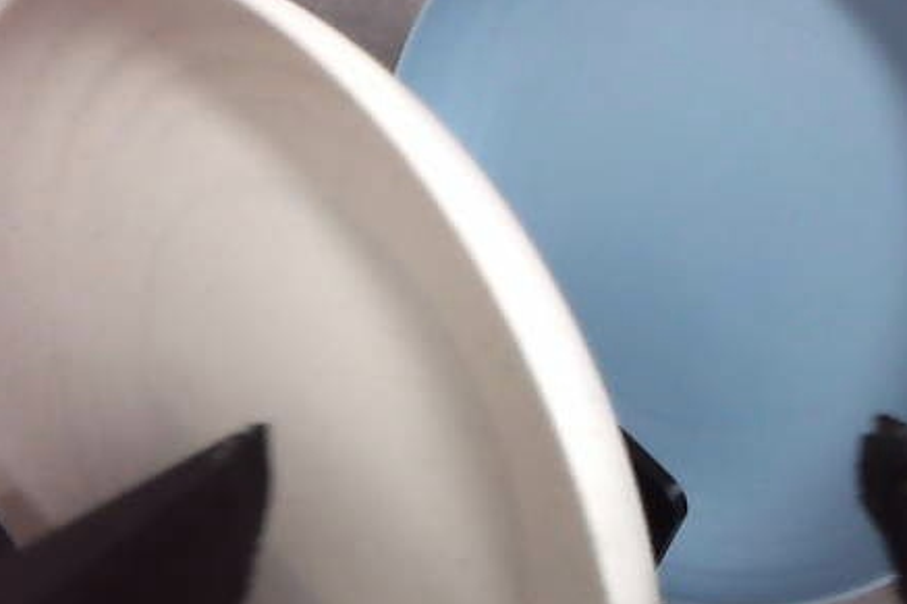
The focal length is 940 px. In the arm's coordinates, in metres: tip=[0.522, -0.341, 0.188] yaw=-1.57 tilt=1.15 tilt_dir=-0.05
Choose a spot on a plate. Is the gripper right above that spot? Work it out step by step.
Plate: pixel (204, 283)
Spot straight below the gripper: (568, 451)
Error right in the image ≈ -0.071 m
Error up in the image ≈ 0.057 m
Image right, in the arm's axes = (cos(yaw), sin(yaw)) = (cos(-1.57), sin(-1.57)) = (0.001, -1.000)
Image up, in the arm's axes = (-sin(yaw), cos(yaw)) = (1.000, 0.001)
Move = error right × image right + error up × image up = -0.071 × (0.001, -1.000) + 0.057 × (1.000, 0.001) = (0.057, 0.071) m
Target = tip + move = (0.522, -0.341) + (0.057, 0.071) = (0.579, -0.270) m
Length of the move = √(0.057² + 0.071²) = 0.091 m
Lined up (within 0.02 m)? 0.091 ≥ 0.02, so no
